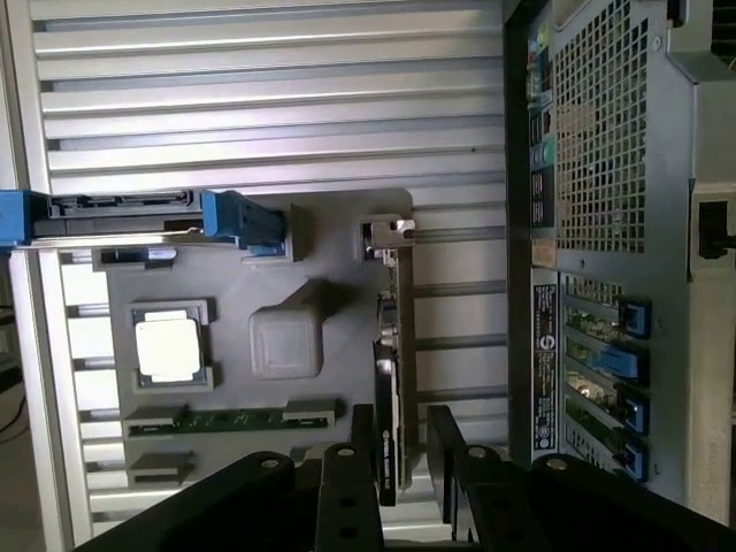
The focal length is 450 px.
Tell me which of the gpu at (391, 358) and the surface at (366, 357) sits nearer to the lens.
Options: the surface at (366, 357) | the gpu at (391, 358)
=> the gpu at (391, 358)
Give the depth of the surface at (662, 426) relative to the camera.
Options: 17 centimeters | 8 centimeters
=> 17 centimeters
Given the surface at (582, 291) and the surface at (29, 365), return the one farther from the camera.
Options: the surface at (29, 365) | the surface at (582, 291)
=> the surface at (29, 365)
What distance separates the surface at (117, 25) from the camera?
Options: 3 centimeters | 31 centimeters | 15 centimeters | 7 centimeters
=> 31 centimeters
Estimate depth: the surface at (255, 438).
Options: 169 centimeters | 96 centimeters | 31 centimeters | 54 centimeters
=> 31 centimeters
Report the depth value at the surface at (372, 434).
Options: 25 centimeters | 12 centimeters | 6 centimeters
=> 12 centimeters
